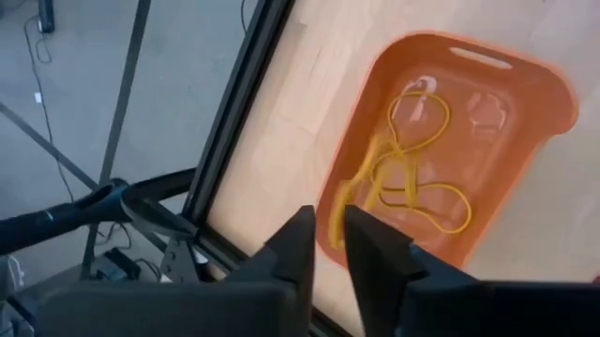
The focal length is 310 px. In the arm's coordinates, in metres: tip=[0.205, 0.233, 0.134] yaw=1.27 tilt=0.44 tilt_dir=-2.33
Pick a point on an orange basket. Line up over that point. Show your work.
Orange basket: pixel (507, 96)
Where the gripper would land: (385, 169)
Offset right in the image ≈ 0.076 m
Offset up in the image ≈ 0.052 m
Image right, in the arm's axes = (cos(yaw), sin(yaw)) = (cos(1.27), sin(1.27)) = (0.296, 0.955)
Image up, in the arm's axes = (-sin(yaw), cos(yaw)) = (-0.955, 0.296)
Move = offset right × image right + offset up × image up = 0.076 × (0.296, 0.955) + 0.052 × (-0.955, 0.296) = (-0.027, 0.088) m
Goal = tip + move = (0.205, 0.233) + (-0.027, 0.088) = (0.178, 0.321) m
Distance to move = √((-0.027)² + 0.088²) = 0.092 m
Lined up to begin with (within 0.02 m)? 0.092 ≥ 0.02, so no
